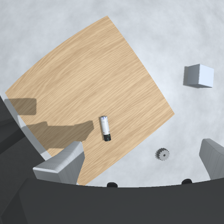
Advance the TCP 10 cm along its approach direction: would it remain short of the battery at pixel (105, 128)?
yes
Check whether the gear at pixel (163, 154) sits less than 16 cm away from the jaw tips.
no
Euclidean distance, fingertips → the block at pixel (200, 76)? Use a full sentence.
The block at pixel (200, 76) sits 27 cm from the gripper's fingertips.
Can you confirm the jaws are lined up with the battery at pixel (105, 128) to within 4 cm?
no
